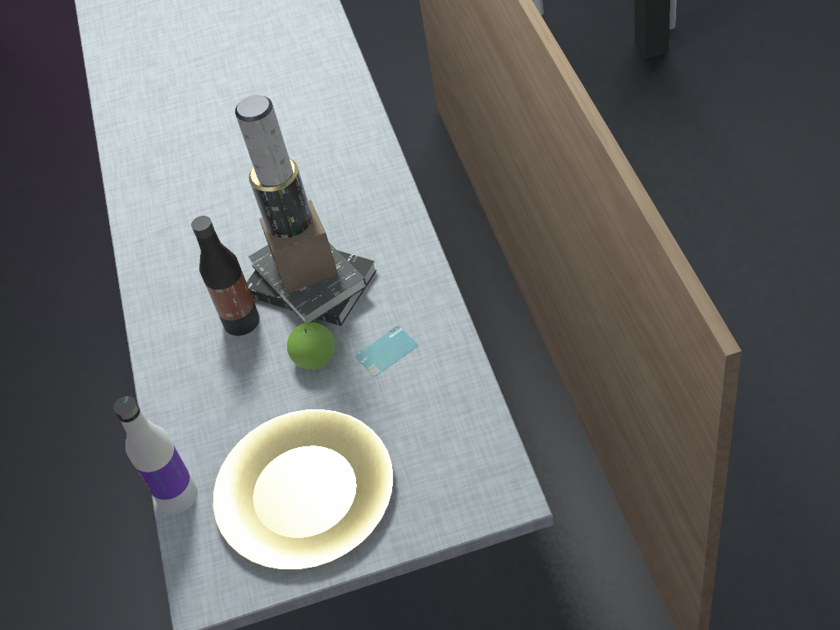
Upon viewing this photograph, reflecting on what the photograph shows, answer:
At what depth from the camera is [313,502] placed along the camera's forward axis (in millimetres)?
1666

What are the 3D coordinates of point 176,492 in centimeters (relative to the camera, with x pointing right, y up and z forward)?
(-34.1, -24.9, 165.5)

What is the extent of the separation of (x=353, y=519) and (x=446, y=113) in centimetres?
165.2

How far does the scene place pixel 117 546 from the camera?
97.94 inches

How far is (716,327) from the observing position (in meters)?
1.444

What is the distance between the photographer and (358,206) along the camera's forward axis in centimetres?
202.8

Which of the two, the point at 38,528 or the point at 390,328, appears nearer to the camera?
the point at 390,328

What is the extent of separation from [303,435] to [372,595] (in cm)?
71.5

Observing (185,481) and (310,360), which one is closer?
(185,481)

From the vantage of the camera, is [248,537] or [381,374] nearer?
[248,537]

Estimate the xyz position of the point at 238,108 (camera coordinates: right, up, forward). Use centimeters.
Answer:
(-25.0, 28.4, 162.7)

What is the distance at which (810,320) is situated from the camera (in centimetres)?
260.3

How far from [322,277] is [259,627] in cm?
83.4

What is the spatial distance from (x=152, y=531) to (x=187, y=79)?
3.094 feet

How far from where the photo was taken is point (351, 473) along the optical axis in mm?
1687

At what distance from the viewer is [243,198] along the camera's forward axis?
2.080 meters

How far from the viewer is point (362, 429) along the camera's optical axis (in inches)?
67.60

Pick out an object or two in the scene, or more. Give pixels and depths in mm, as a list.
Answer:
- can (263, 140): 1642 mm
